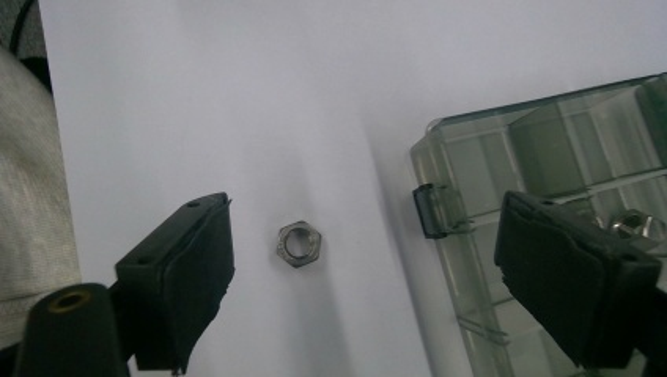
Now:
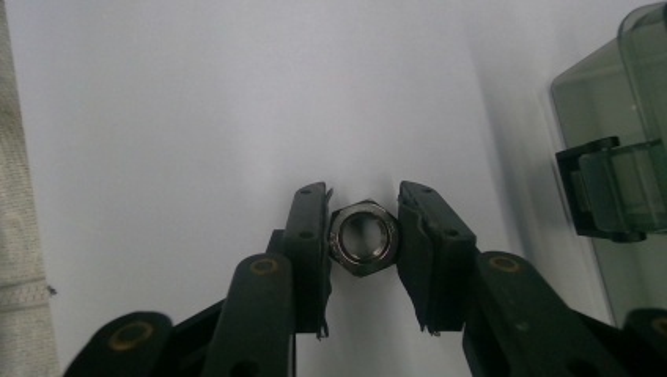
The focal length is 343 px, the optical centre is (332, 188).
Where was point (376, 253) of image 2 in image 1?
[307, 253]
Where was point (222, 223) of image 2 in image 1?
hidden
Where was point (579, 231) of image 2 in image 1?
[425, 236]
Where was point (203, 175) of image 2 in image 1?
hidden
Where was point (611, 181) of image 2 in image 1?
[429, 207]
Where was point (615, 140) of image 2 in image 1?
[430, 185]
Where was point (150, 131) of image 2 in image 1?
[158, 179]
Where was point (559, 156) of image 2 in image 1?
[413, 192]
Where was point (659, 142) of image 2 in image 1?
[445, 187]
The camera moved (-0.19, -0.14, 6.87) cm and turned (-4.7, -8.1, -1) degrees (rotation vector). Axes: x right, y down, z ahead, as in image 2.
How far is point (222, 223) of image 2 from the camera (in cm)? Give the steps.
Match in image 1: hidden, so can't triangulate
Estimated depth ≈ 11.2 cm
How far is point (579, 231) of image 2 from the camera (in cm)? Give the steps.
Match in image 1: (425, 236)
Lens distortion: small
Without the rotation = (425, 236) rotated by (4.7, 8.1, 1) degrees = (478, 211)
Shift in x = 478 - 579 = -101 px
Pixels from centre = 478 - 332 = 146 px
Depth = (focal length × move right - pixels from centre × move ahead) / shift = (343 × (-0.19) - 146 × 6.87) / (-101) = (-65.17 - 1003.02) / (-101) = -1068.19 / (-101) = 10.6 cm
